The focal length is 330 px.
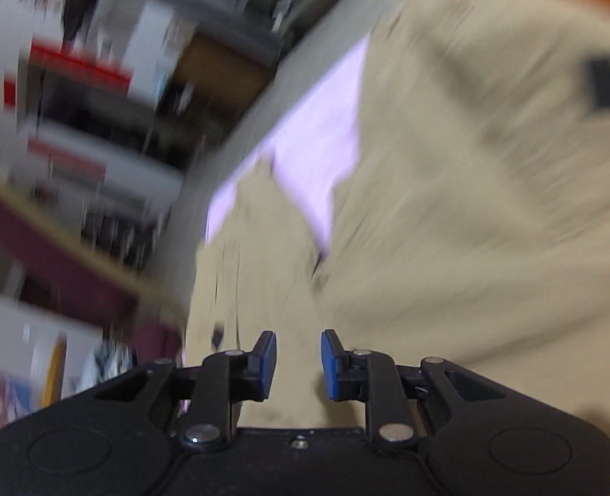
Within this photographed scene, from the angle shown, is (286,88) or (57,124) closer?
(286,88)

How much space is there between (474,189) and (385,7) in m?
1.376

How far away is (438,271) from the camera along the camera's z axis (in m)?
0.158

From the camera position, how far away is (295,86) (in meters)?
1.562

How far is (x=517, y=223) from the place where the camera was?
129mm

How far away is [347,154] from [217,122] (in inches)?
90.92

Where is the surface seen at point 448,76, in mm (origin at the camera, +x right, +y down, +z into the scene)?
(98, -118, 189)

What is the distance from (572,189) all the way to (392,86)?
0.174m

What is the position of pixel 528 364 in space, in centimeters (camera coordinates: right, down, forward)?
(9.0, 4.6, 10.4)

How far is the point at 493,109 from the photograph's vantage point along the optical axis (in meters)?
0.154

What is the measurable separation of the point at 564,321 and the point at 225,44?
2.360 metres

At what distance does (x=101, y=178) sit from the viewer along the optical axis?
3163 mm

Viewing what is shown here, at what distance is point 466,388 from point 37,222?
0.608m

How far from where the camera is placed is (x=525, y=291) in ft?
0.382

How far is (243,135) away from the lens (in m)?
2.015

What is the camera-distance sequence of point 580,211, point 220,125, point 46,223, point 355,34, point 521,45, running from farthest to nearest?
1. point 220,125
2. point 355,34
3. point 46,223
4. point 521,45
5. point 580,211

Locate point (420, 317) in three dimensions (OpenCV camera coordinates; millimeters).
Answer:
(59, 35, 159)

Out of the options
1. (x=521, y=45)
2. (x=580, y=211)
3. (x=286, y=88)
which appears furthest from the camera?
(x=286, y=88)

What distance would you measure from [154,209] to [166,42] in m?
2.176

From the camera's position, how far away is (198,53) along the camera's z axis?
176.9 centimetres

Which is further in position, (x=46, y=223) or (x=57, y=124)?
(x=57, y=124)

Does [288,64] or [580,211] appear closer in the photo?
[580,211]

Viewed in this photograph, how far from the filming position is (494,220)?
14.0 cm
